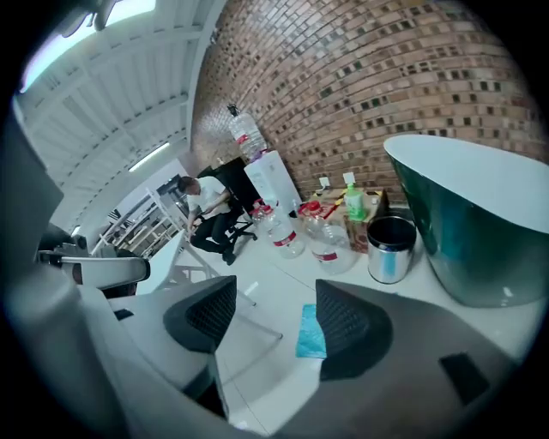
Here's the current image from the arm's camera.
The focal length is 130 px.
The segment joining the bag at (310,332) and the spot at (333,126) has a length of 129 cm.
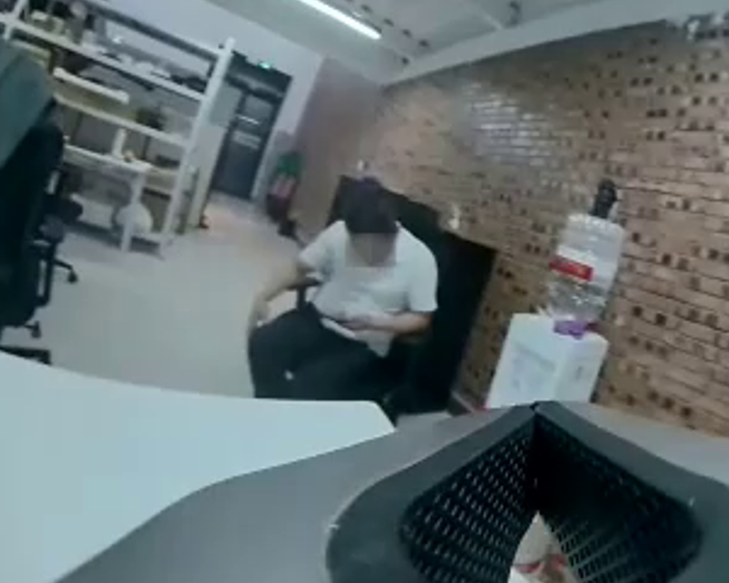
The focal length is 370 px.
The segment joining the spot at (581,224) and the spot at (696,317) has a length of 56 cm.
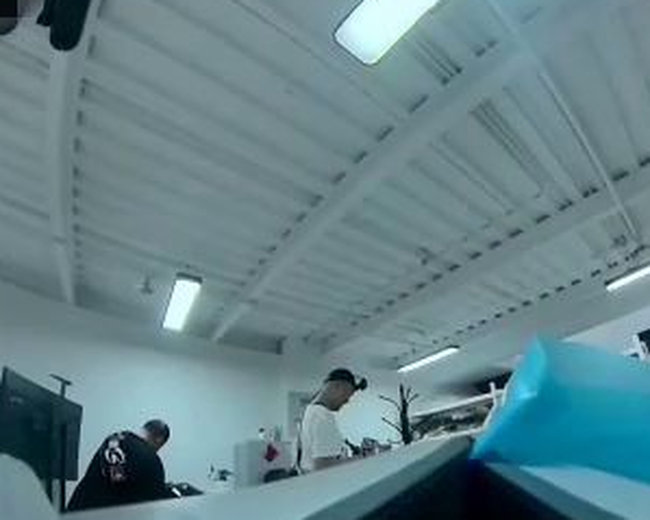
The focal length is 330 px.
The segment joining the spot at (418,77) and the spot at (644,183) has a length of 182 cm.
